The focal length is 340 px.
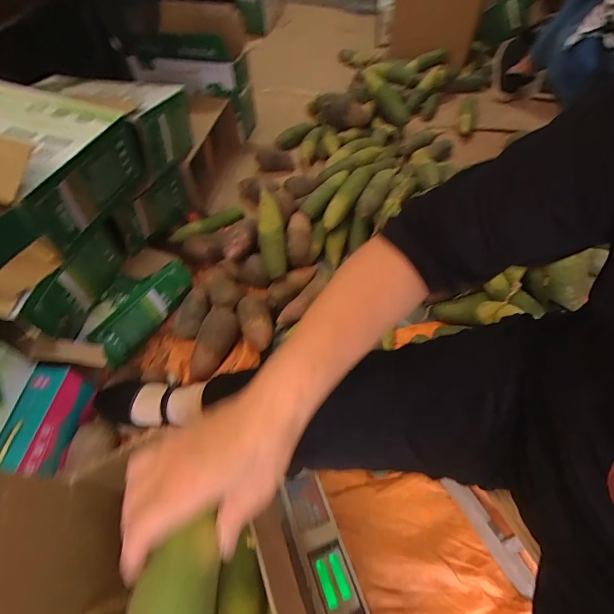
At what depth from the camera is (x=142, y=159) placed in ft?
2.449

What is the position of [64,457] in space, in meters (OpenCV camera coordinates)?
(-0.415, 0.258, 0.590)

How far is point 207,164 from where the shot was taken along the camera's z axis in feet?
3.498

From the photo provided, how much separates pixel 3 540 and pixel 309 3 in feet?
8.953

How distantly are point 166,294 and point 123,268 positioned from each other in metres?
0.111

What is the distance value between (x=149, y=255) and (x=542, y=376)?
795mm

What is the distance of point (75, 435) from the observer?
0.619 metres

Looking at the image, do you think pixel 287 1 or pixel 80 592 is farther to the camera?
pixel 287 1

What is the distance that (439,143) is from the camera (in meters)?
1.171

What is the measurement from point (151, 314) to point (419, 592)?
28.54 inches

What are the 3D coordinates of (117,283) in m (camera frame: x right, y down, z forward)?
(-0.417, -0.052, 0.758)

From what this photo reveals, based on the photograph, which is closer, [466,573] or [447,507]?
[466,573]

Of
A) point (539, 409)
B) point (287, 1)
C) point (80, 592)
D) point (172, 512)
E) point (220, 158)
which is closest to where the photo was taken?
point (172, 512)

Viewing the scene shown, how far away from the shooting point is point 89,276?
69.4 cm

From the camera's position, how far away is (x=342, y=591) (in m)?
0.518

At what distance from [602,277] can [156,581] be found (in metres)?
0.351

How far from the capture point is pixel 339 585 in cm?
52.1

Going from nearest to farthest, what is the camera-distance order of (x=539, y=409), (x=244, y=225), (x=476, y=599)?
(x=539, y=409) < (x=476, y=599) < (x=244, y=225)

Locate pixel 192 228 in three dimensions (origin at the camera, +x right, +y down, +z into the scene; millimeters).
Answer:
(-318, -218, 961)

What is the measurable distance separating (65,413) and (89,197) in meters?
0.394

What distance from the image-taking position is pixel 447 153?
1.144 metres

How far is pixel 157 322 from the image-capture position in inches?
31.76
